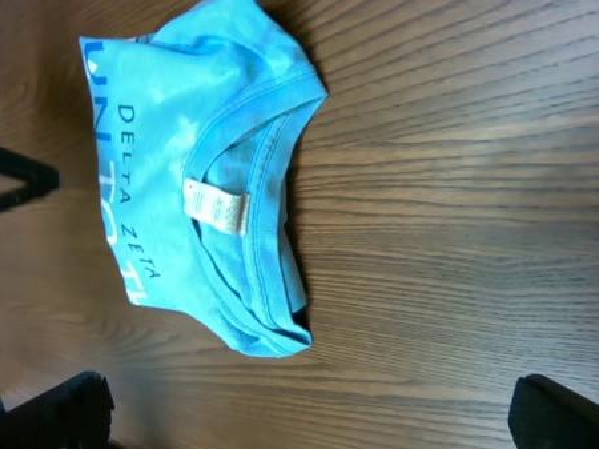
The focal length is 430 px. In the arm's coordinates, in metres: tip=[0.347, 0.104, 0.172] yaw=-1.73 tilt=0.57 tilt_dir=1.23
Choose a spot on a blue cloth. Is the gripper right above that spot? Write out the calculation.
Blue cloth: at (205, 88)
Where the gripper would land: (485, 211)
Error right in the picture ≈ -0.168 m
Error up in the picture ≈ 0.064 m
Picture right, in the arm's axes = (cos(yaw), sin(yaw)) = (cos(-1.73), sin(-1.73)) = (-0.159, -0.987)
Picture up, in the arm's axes = (-sin(yaw), cos(yaw)) = (0.987, -0.159)
Move = error right · picture right + error up · picture up = -0.168 · (-0.159, -0.987) + 0.064 · (0.987, -0.159) = (0.090, 0.156) m
Goal = tip + move = (0.347, 0.104) + (0.090, 0.156) = (0.437, 0.260) m
Length of the move = √(0.090² + 0.156²) = 0.180 m
Lined up (within 0.02 m)? 0.180 ≥ 0.02, so no
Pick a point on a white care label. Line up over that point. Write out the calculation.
White care label: at (214, 207)
Where the gripper would land: (485, 211)
Error right in the picture ≈ -0.156 m
Error up in the picture ≈ -0.010 m
Picture right, in the arm's axes = (cos(yaw), sin(yaw)) = (cos(-1.73), sin(-1.73)) = (-0.159, -0.987)
Picture up, in the arm's axes = (-sin(yaw), cos(yaw)) = (0.987, -0.159)
Move = error right · picture right + error up · picture up = -0.156 · (-0.159, -0.987) + (-0.010) · (0.987, -0.159) = (0.015, 0.156) m
Goal = tip + move = (0.347, 0.104) + (0.015, 0.156) = (0.362, 0.260) m
Length of the move = √(0.015² + 0.156²) = 0.157 m
Lined up already (within 0.02 m)? 0.157 ≥ 0.02, so no
